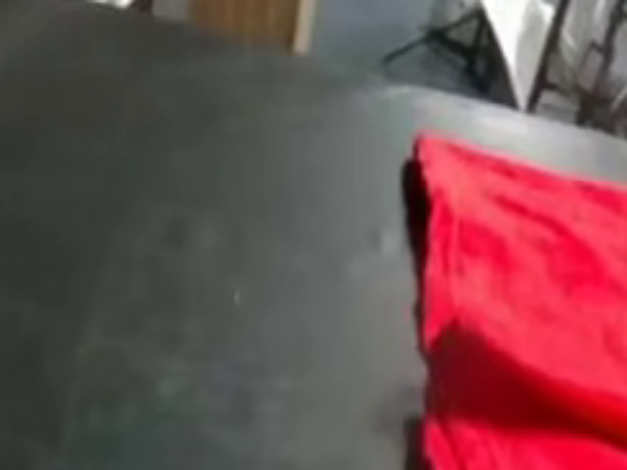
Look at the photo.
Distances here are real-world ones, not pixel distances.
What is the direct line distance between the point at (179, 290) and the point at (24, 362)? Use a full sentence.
The point at (24, 362) lies at a distance from the point at (179, 290) of about 6.4 cm.
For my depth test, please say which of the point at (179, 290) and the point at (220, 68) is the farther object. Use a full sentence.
Seen from the camera, of the point at (179, 290) and the point at (220, 68) the further one is the point at (220, 68).
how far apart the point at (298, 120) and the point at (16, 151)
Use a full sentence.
The segment joining the point at (298, 120) and the point at (16, 151) has a length of 15.0 cm.
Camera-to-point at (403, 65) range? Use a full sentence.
Looking through the camera, the point at (403, 65) is about 338.4 cm away.
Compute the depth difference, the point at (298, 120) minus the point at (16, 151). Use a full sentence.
How much farther the point at (298, 120) is than the point at (16, 151) from the camera: 9.2 cm.
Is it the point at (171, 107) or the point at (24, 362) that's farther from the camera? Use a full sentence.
In this photo, of the point at (171, 107) and the point at (24, 362), the more distant one is the point at (171, 107).
